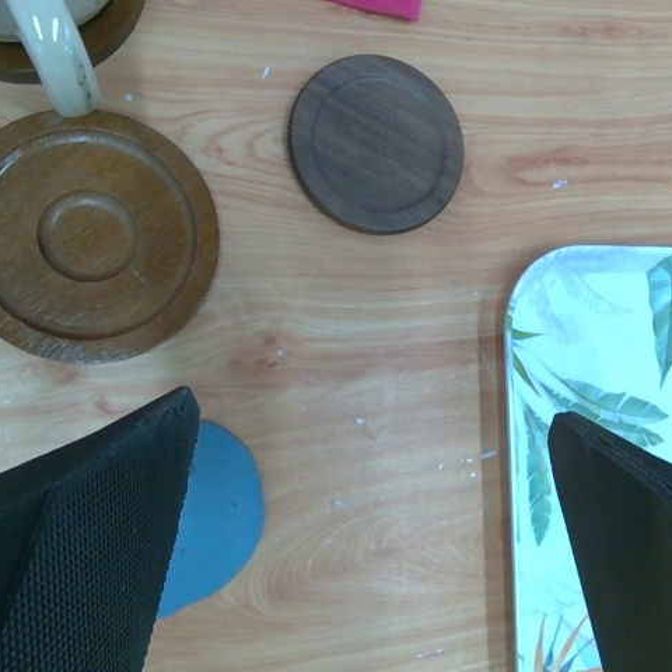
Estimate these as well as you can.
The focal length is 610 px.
1. If the grey-blue coaster at (x=220, y=513) marks the destination, how far should the dark flat coaster at (x=377, y=143) travel left/right, up/down and forward/back as the camera sees it? (Unit: cm) Positive means right and down and forward.
-7.1, 17.5, -2.5
2. How must the dark flat coaster at (x=377, y=143) translate in the camera frame (left/right, up/down, forward/back) to arrive where the ringed brown coaster at (x=80, y=235) is? (Unit: cm) Count right and down and forward as positive.
-12.8, 5.2, -3.9
3. Compared with 5 centimeters, is the dark flat coaster at (x=377, y=143) narrower? Write 1 for yes and 0 for no.
0
